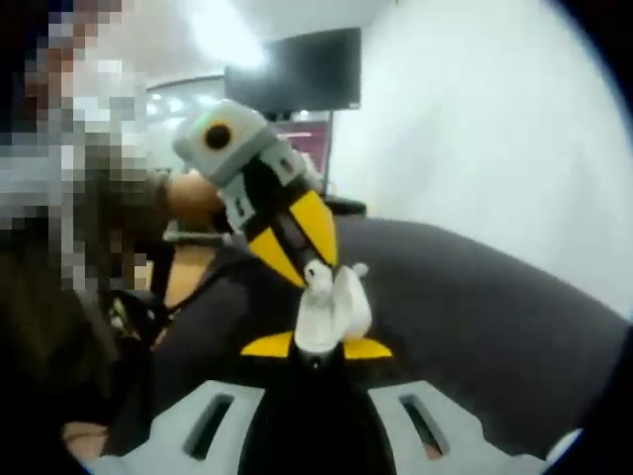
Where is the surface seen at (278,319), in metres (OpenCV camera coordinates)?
(-0.028, 0.059, 0.146)

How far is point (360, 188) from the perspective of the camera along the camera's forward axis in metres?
1.481

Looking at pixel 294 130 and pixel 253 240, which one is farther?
pixel 294 130

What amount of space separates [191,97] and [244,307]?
3282 millimetres

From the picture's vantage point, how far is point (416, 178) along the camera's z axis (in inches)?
33.86

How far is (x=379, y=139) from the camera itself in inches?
45.72

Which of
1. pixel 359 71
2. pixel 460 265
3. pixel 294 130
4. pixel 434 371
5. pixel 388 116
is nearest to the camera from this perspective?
pixel 434 371

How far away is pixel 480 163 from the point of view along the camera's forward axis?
1.638 feet

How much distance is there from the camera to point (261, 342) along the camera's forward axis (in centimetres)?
8.9

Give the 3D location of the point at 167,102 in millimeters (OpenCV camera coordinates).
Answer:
(-2165, -2000, 1981)

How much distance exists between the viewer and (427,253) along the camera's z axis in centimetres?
34.7

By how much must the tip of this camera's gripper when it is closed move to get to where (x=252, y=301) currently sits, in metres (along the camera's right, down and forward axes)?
(-0.064, -0.003, 0.038)

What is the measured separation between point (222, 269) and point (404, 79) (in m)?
1.235

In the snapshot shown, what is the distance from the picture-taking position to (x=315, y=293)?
12.1 centimetres

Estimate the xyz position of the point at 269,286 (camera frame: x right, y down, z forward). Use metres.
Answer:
(-0.045, 0.046, 0.195)

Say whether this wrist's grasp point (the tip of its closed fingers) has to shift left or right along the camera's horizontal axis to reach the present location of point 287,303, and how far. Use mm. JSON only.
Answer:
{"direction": "left", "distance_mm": 35}

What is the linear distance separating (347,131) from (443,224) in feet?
4.410

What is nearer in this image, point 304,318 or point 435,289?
point 304,318

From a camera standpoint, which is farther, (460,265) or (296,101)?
(296,101)

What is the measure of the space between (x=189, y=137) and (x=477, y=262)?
470 millimetres

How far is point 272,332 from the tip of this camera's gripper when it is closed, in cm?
4.2

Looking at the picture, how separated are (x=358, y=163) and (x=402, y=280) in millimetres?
1427

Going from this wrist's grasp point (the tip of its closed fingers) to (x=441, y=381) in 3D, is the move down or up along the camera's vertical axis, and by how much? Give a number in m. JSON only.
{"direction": "down", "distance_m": 0.028}

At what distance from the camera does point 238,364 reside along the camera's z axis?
2.79 inches

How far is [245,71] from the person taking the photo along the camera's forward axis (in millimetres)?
681

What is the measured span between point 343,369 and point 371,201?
1.330 metres

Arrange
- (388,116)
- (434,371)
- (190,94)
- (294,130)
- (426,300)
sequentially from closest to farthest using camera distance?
1. (434,371)
2. (426,300)
3. (294,130)
4. (388,116)
5. (190,94)
